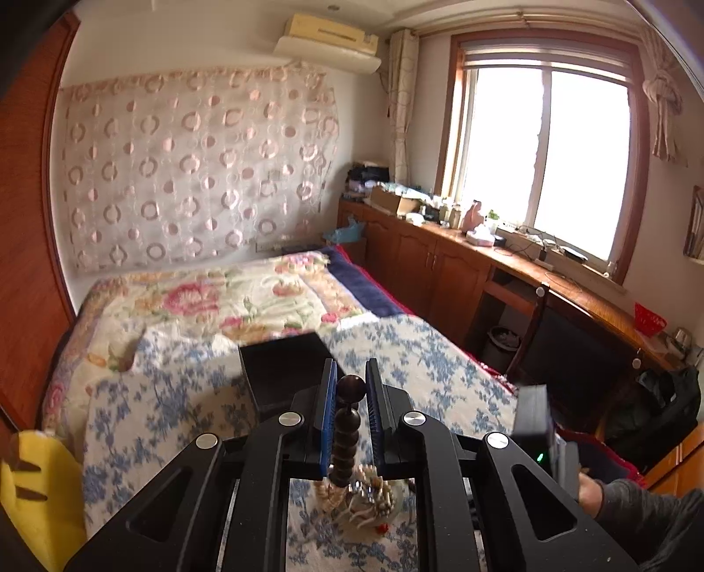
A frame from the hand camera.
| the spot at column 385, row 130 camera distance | 2.19 m. |
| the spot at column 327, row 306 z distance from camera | 1.16 m. |
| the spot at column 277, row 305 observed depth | 1.12 m. |
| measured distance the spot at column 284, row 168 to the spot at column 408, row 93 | 1.23 m. |
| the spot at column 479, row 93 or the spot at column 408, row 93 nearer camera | The spot at column 479, row 93. |
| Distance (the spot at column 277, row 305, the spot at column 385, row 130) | 2.04 m. |
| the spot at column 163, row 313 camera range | 0.95 m. |
